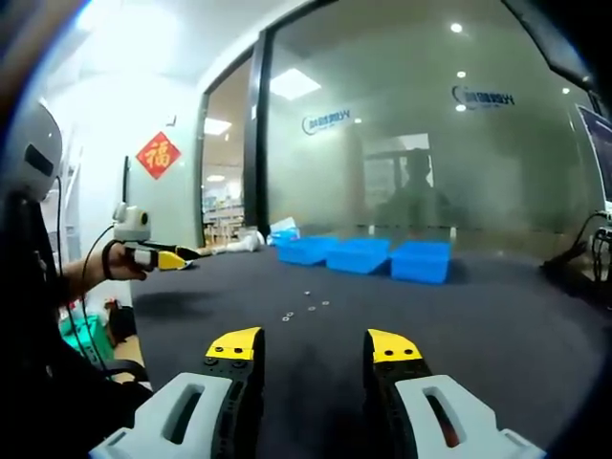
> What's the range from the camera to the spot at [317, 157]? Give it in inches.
That's 31.8in.
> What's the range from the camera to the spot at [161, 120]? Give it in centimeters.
119.7cm from the camera.
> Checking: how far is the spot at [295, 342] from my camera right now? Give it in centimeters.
Maybe 19.8cm.
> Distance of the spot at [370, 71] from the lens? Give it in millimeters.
Estimated at 591mm.
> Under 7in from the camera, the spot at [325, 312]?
No
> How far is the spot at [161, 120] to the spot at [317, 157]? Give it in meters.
Around 1.621m, point to point.
